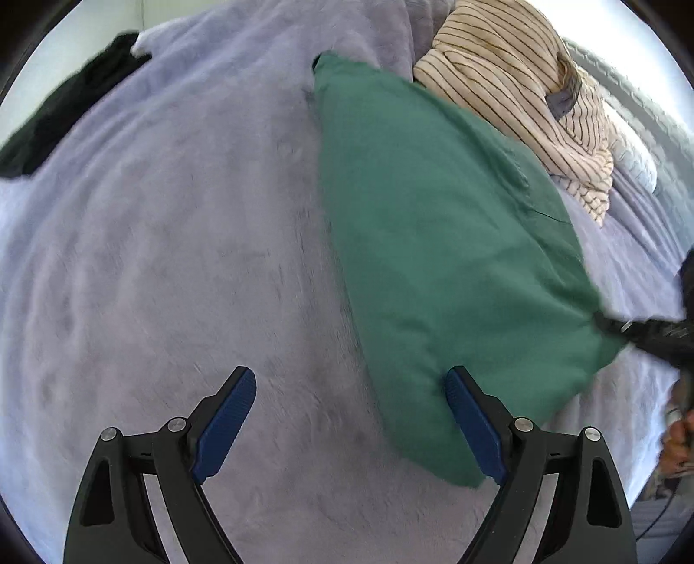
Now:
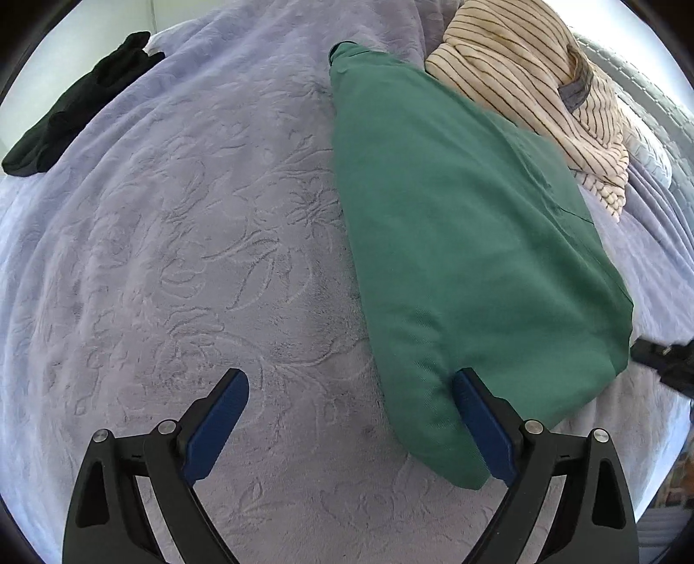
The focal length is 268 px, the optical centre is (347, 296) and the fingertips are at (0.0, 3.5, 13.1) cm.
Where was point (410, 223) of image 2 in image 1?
[397, 234]
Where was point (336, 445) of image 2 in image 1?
[331, 453]
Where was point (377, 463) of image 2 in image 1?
[371, 469]
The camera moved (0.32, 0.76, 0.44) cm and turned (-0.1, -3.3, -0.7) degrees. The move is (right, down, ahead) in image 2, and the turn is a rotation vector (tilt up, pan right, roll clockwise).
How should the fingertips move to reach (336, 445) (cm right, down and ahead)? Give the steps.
In image 1: (331, 453)
Lens distortion: too large to triangulate
Depth: about 11.4 cm
Right of the camera: about -0.5 cm
Down from the camera: about 7.2 cm
Offset = (right, down, depth) - fingertips = (-0.5, 7.2, 11.4) - (0.0, 3.5, 13.1) = (-0.5, 3.7, -1.7) cm
Would closing now pinch that exact spot? no
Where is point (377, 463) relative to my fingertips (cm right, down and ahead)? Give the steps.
In image 1: (371, 469)
Lens distortion: too large to triangulate
Depth: about 11.4 cm
Right of the camera: about 1.5 cm
Down from the camera: about 8.3 cm
Offset = (right, down, depth) - fingertips = (1.5, 8.3, 11.4) - (0.0, 3.5, 13.1) = (1.5, 4.8, -1.7) cm
Would closing now pinch that exact spot? no
